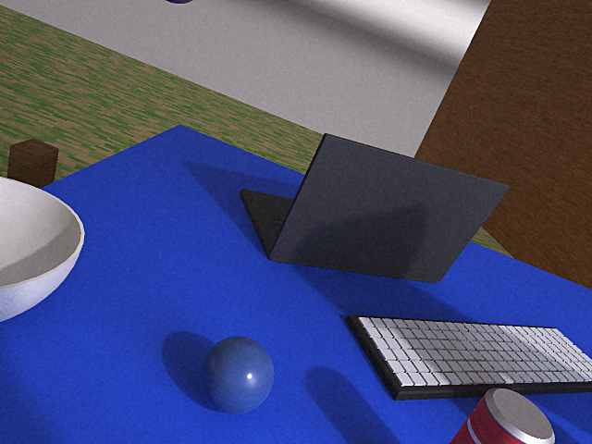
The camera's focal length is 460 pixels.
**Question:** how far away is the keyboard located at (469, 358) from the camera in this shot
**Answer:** About 604 millimetres.

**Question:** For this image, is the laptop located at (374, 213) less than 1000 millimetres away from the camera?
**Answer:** Yes.

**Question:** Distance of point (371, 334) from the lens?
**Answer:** About 573 millimetres.

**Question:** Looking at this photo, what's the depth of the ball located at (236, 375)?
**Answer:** About 380 millimetres.

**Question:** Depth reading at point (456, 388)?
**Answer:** About 543 millimetres.

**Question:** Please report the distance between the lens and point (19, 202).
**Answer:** About 482 millimetres.

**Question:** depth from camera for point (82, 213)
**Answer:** About 614 millimetres.

